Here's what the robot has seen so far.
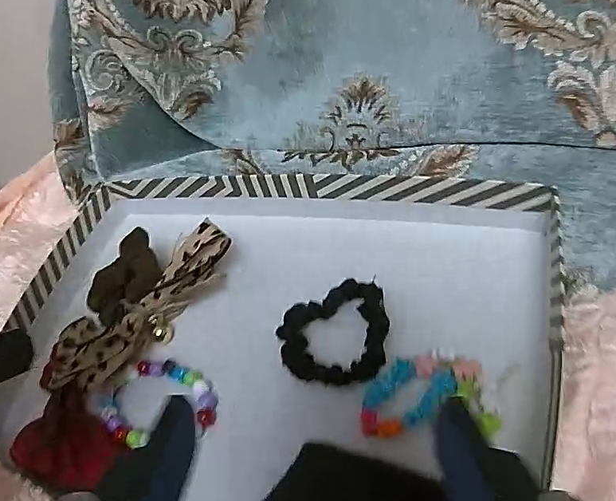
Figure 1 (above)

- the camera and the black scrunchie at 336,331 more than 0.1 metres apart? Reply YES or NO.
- YES
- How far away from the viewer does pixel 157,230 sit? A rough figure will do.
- 0.36 metres, roughly.
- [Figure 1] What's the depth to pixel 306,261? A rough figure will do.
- It's roughly 0.30 metres from the lens.
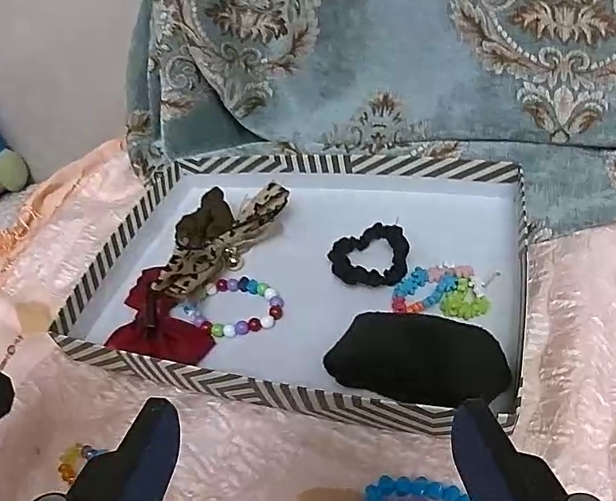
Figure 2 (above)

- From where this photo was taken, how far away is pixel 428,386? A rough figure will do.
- 0.25 metres or so.
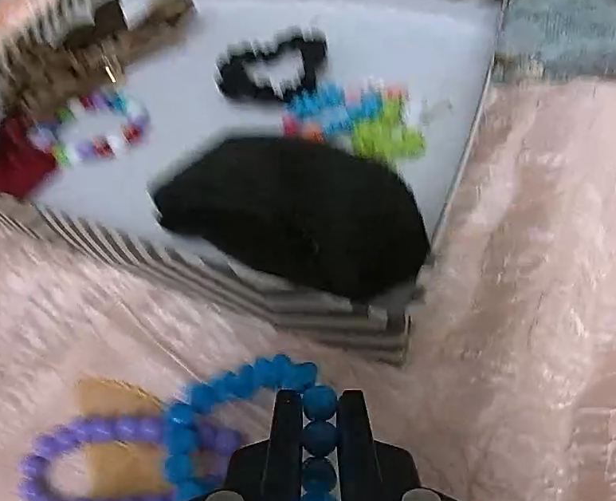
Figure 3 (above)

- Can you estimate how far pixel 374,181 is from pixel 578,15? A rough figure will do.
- Best guess: 0.21 metres.
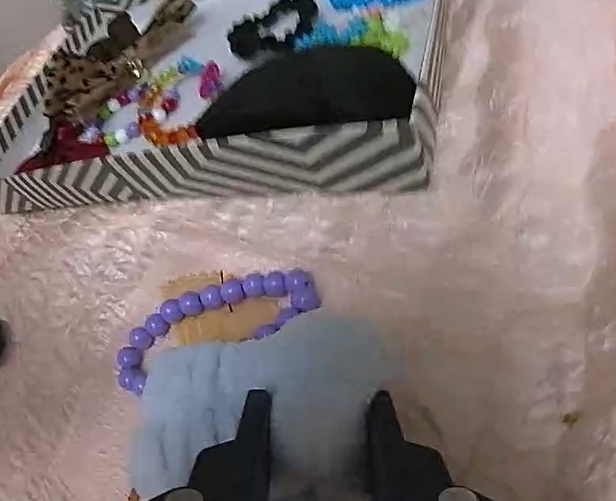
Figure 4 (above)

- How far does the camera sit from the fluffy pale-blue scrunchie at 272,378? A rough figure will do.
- It's roughly 0.12 metres from the lens.
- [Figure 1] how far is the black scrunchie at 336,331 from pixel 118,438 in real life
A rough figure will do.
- 0.14 metres or so.
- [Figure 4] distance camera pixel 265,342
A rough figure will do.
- Somewhere near 0.13 metres.
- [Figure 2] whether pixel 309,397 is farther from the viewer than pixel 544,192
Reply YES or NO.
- NO
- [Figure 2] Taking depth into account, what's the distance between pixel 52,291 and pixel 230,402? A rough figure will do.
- The distance is about 0.26 metres.
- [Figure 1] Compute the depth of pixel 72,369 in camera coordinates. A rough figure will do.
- Its depth is about 0.25 metres.
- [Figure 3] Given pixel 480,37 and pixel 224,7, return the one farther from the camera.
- It would be pixel 224,7.
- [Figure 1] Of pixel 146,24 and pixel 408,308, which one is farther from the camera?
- Probably pixel 146,24.
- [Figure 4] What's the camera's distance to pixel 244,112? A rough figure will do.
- 0.21 metres, roughly.
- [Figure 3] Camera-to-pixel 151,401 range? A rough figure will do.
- Estimated at 0.16 metres.
